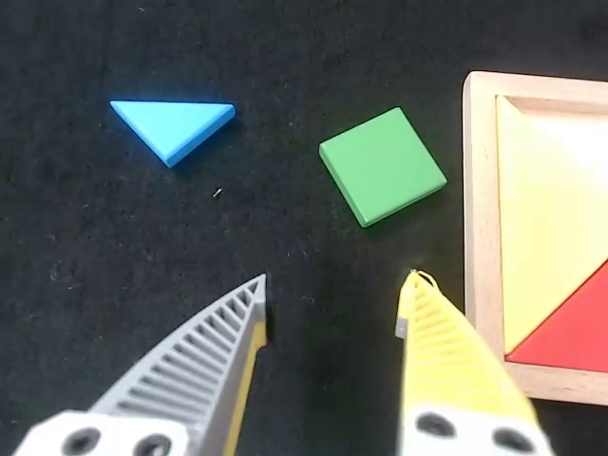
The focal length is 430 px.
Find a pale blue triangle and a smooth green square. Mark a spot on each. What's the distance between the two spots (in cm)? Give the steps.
Pale blue triangle: at (174, 125), depth ≈ 16.3 cm
Smooth green square: at (383, 164), depth ≈ 15.9 cm
Difference in the image plane ≈ 7.9 cm
Depth difference = 16.3 - 15.9 = 0.4 cm
Total distance = sqrt(difference in the image plane^2 + depth difference^2) = sqrt(7.9^2 + 0.4^2) = 7.9 cm
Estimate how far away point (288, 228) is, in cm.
16.1
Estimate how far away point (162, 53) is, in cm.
18.0
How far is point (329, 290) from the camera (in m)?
0.156
